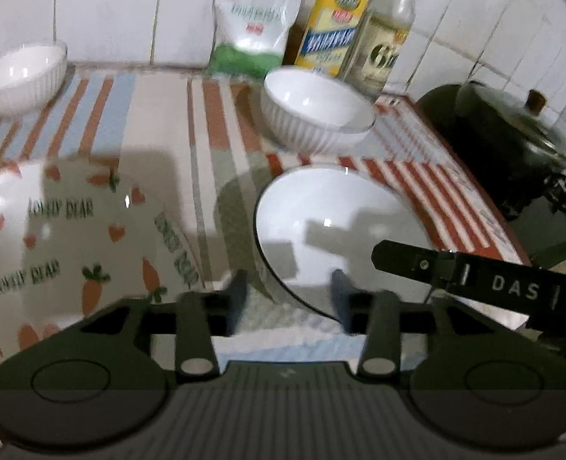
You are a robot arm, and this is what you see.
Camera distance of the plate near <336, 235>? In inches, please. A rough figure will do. 9
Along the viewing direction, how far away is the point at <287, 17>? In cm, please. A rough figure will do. 34
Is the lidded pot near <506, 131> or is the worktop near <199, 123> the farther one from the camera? lidded pot
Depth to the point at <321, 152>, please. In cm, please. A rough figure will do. 29
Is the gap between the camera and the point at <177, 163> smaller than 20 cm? No.
